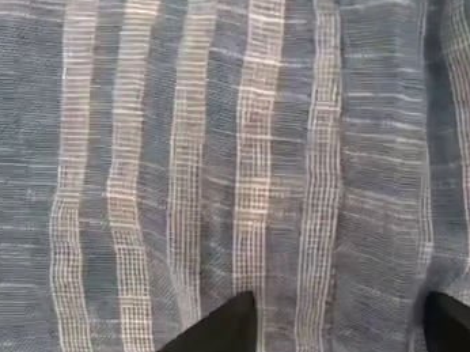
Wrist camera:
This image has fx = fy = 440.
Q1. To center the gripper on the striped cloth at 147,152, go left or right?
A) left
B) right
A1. A

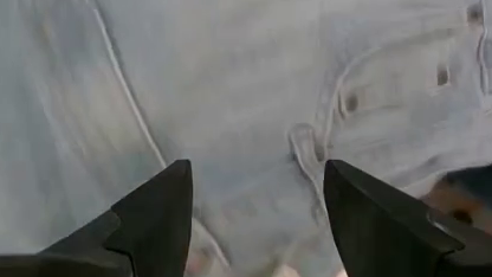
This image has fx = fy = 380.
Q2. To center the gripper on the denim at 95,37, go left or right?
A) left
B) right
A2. A

